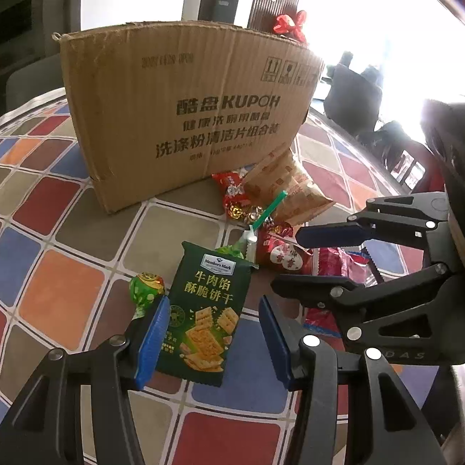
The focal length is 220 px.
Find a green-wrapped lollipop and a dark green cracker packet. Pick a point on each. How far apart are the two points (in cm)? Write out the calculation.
Green-wrapped lollipop: pixel (144, 286), depth ≈ 12.9 cm
Dark green cracker packet: pixel (203, 318), depth ≈ 12.7 cm
Gap across the image ≈ 4.1 cm
Depth gap = 12.9 - 12.7 = 0.2 cm
Distance = sqrt(gap across the image^2 + depth gap^2) = sqrt(4.1^2 + 0.2^2) = 4.1 cm
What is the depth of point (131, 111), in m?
0.110
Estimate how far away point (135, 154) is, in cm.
14.1
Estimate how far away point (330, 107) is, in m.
1.114
